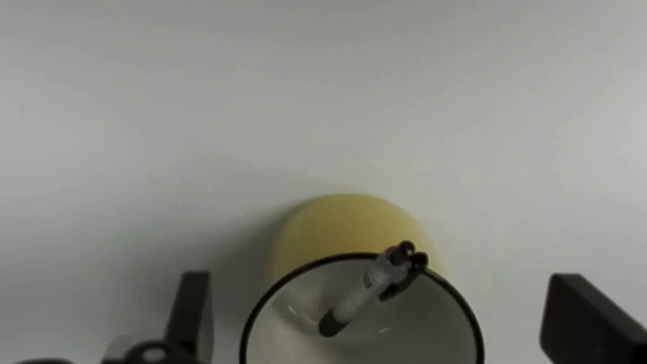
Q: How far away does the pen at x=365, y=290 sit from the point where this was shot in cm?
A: Somewhere near 23.6 cm.
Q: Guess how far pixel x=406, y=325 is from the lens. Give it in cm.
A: Close to 30.8 cm.
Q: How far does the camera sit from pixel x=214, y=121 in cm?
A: The camera is 29.7 cm from pixel x=214, y=121.
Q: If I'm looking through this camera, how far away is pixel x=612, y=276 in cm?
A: 32.9 cm, roughly.
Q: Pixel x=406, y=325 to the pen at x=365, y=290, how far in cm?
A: Looks like 8.2 cm.
